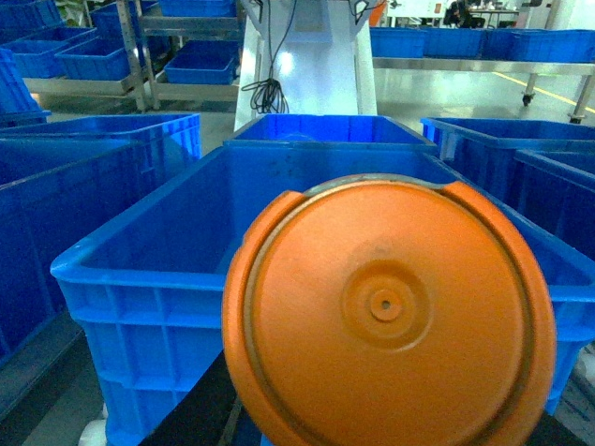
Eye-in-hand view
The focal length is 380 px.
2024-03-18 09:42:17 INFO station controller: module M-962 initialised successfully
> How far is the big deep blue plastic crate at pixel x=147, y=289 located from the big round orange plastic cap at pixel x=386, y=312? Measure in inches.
~6.9 inches.
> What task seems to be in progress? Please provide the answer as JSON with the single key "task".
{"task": "handling items in or around blue plastic crates, possibly bin picking"}
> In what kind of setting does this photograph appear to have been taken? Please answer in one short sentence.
It appears to have been taken in an industrial or warehouse-like space.
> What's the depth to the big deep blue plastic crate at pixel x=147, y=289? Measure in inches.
~8.2 inches.
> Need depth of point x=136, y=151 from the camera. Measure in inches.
~24.6 inches.
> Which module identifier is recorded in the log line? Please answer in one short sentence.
The module identifier recorded is M-962.
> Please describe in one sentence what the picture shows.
The picture shows a round orange object with a small central disc in the foreground, in front of a large blue plastic crate, with further blue crates to the sides and on racks in the background.
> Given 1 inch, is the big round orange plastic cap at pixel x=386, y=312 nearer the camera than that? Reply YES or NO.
NO.
